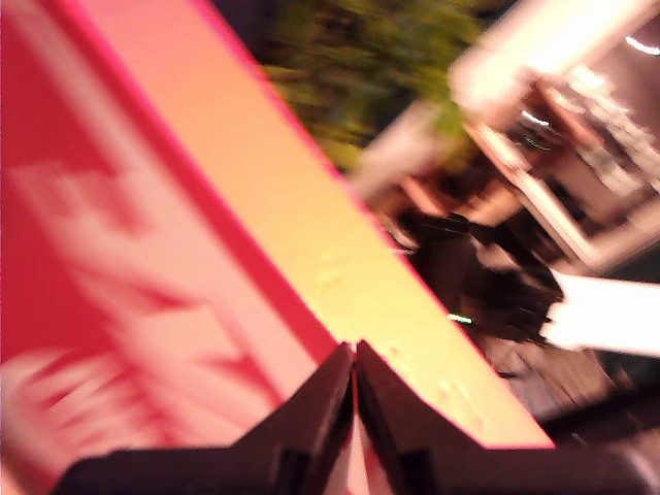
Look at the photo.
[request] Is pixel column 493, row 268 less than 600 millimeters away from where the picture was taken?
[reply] yes
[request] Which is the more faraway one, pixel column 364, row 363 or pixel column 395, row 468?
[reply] pixel column 364, row 363
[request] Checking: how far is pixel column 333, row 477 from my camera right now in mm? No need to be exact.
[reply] 96 millimeters
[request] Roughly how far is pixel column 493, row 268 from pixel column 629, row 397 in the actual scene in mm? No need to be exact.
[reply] 258 millimeters
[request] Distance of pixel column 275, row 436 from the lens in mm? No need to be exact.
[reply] 83 millimeters
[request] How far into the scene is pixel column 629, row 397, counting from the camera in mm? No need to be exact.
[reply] 522 millimeters
